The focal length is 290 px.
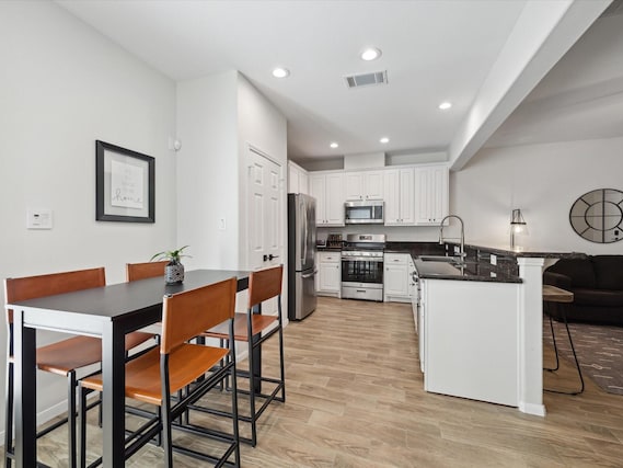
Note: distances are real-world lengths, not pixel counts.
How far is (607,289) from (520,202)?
5.56 feet

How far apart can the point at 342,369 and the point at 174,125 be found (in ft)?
9.23

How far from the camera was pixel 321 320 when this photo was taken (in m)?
3.95

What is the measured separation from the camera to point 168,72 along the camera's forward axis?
2.75 meters

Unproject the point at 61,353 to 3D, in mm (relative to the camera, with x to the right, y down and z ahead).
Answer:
(-1246, 596, 1446)

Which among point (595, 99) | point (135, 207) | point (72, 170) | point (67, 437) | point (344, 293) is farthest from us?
point (344, 293)

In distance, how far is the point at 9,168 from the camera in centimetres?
168

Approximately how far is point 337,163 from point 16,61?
193 inches

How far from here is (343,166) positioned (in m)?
5.98

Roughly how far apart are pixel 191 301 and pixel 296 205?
9.39ft

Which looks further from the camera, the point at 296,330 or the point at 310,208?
the point at 310,208

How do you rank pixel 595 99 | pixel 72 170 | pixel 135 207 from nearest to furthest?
pixel 72 170 → pixel 135 207 → pixel 595 99

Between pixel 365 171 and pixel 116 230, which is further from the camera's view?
pixel 365 171

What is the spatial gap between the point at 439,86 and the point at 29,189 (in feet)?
11.5

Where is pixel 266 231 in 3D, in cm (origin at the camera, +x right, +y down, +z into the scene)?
(-51, -2, 328)

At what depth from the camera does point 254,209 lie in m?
3.02

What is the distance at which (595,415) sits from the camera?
1.86 m

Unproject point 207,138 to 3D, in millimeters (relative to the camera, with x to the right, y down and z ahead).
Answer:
(-1007, -921, 2799)

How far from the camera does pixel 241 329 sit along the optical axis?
1885 mm

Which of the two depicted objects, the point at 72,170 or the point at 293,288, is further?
the point at 293,288

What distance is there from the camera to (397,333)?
3439 millimetres

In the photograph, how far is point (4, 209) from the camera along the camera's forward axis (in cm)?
167

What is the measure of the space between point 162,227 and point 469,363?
2.81m
